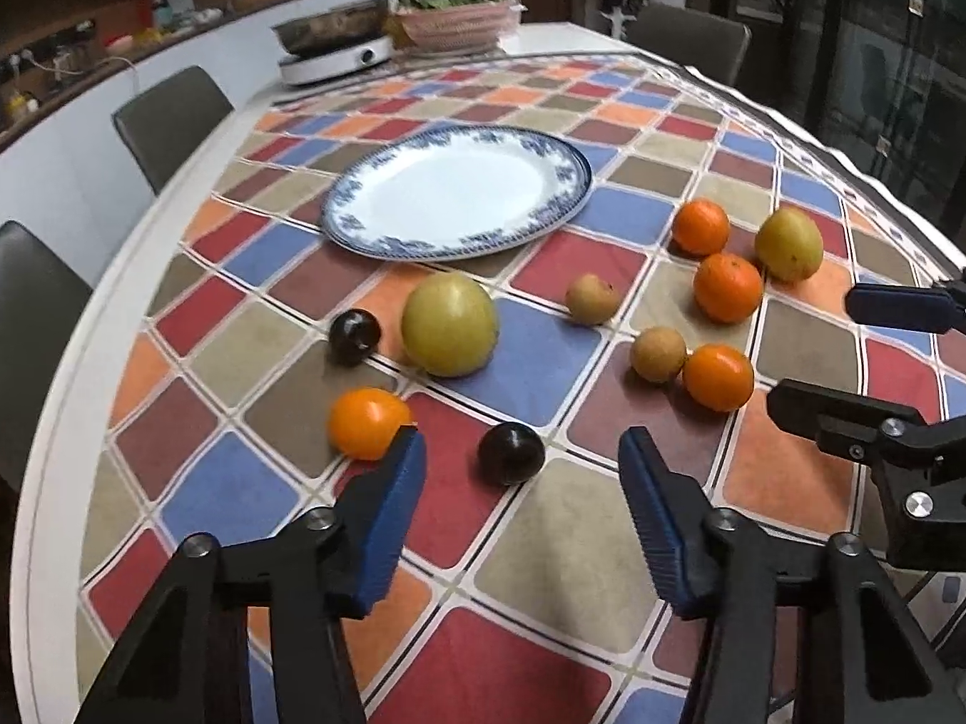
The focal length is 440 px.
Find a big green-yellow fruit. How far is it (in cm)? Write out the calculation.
Location: (449, 324)
Edges: (449, 272), (449, 376)
Size in pixels = 376 - 272 = 104 px
True size ≈ 4.9 cm
Depth = focal length * true size / size in pixels = 440 * 4.9 / 104 = 20.7 cm
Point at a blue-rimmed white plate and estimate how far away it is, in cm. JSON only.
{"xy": [449, 192], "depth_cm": 34.2}
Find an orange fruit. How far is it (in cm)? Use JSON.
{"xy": [718, 375], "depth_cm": 18.2}
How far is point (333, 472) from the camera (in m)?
0.181
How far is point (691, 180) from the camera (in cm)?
35.7
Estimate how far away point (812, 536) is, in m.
0.146
